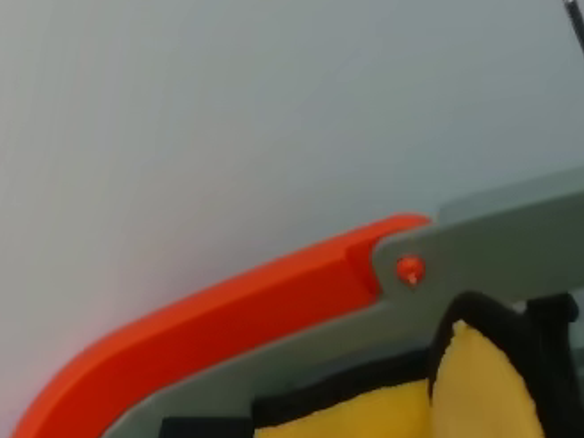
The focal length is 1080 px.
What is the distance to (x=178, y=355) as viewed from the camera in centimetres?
32.7

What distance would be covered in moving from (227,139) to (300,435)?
99 mm

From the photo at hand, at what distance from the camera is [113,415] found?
0.34 meters

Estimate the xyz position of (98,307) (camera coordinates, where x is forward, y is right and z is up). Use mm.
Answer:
(348, -62, -29)

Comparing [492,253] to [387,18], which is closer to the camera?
[492,253]

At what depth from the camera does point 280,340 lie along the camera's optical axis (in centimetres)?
32.2

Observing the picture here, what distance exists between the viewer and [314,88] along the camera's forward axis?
36.2 cm

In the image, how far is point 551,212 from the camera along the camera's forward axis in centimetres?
27.6

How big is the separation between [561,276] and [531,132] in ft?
0.41

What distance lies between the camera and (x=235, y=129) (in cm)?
35.4

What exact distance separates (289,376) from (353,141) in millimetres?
89

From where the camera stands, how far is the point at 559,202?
0.896ft

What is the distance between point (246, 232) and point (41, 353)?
0.259 feet

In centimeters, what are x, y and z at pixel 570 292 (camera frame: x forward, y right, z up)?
(31.5, 7.9, -2.1)

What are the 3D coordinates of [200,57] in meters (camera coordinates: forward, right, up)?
(0.341, -0.029, 0.051)

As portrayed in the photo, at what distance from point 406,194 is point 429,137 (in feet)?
0.07

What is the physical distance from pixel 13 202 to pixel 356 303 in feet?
0.35

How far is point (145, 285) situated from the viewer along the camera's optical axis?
0.35m

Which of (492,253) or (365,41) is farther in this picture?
(365,41)

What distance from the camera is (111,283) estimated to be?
1.141 ft

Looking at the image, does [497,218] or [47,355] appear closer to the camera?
[497,218]
